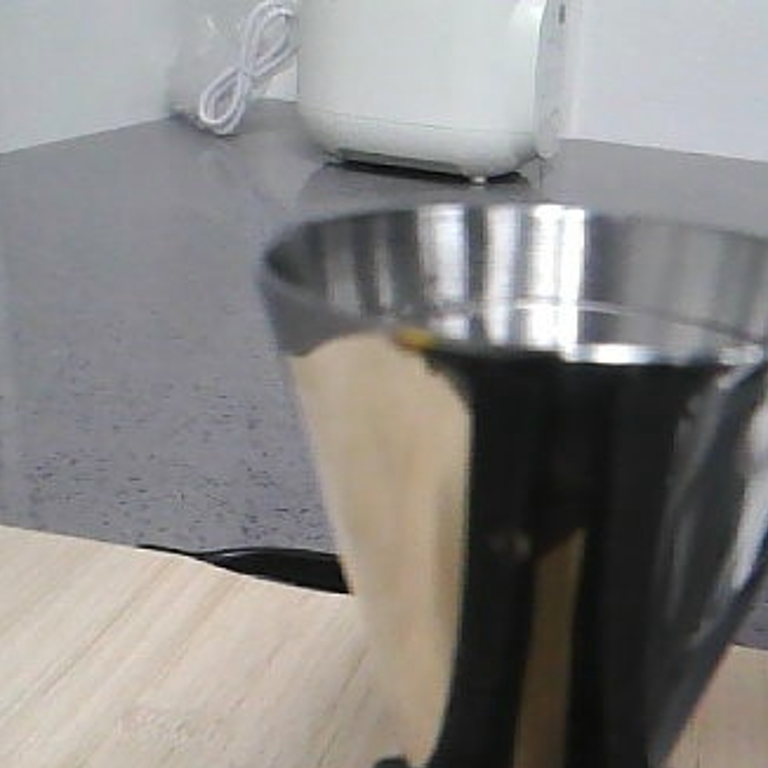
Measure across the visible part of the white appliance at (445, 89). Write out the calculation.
Real size ≈ 21.1 cm
Opposite edges: (300, 89), (561, 89)
Size in the image = 561 − 300 = 261 px
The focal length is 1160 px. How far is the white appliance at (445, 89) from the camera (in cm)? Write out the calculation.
Depth = focal length × real size / size in the image = 1160 × 21.1 / 261 = 93.8 cm
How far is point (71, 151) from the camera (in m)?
0.90
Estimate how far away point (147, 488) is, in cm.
38.9
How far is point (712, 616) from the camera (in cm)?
8.3
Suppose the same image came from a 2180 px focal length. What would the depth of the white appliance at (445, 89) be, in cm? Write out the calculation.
Depth = focal length × real size / size in the image = 2180 × 21.1 / 261 = 176.2 cm
